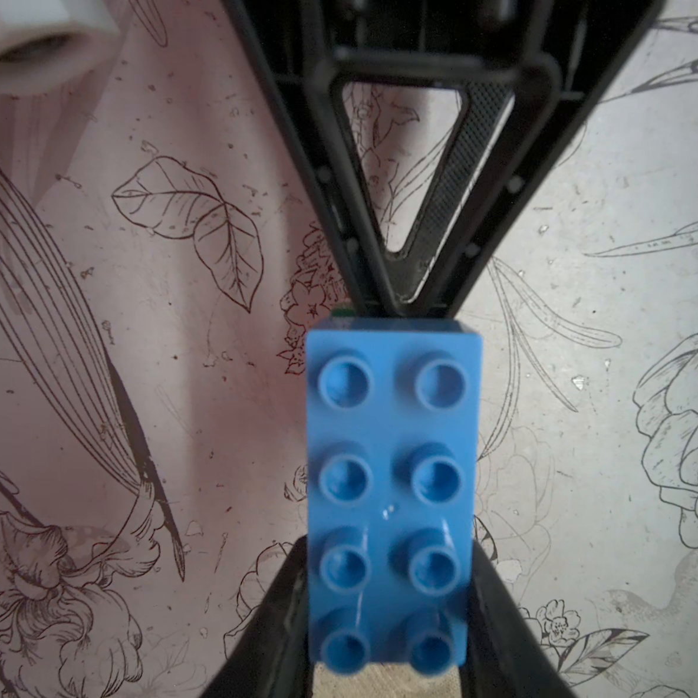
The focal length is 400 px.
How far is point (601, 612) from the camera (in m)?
0.195
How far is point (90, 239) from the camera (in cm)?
15.7
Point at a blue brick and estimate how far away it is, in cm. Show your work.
Pixel: (394, 375)
Edges: (308, 495), (474, 496)
Span in pixels = √((474 − 308)² + (496 − 495)²) = 166 px
Real span ≈ 3.3 cm
Depth = focal length × real span ÷ span in pixels = 400 × 3.3 ÷ 166 = 8.0 cm
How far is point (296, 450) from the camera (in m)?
0.174
